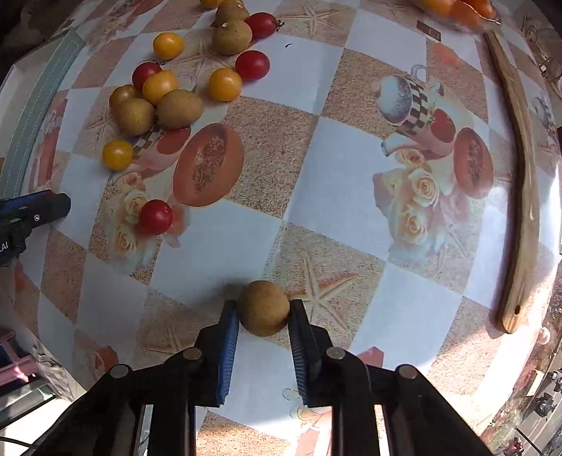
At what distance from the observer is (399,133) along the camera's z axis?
129 mm

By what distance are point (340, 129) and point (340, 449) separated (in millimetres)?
144

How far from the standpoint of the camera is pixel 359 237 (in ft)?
0.417

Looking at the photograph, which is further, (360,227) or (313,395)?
(360,227)

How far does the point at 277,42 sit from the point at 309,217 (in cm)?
13.0

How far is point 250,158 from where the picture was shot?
134 mm

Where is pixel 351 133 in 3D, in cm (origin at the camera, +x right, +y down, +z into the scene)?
(4.2, -5.5, 13.1)

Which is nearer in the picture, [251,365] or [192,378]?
[192,378]

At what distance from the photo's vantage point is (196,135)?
0.137m

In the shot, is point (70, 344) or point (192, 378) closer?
point (192, 378)

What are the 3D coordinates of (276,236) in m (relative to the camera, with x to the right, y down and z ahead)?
(-0.003, 0.005, 0.130)

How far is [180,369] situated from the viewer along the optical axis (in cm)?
6.1

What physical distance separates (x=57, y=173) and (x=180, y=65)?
0.142 meters

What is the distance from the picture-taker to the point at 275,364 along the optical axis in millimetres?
125

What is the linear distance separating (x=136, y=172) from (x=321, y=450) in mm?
231

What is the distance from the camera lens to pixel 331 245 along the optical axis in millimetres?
128

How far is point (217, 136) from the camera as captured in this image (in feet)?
0.446

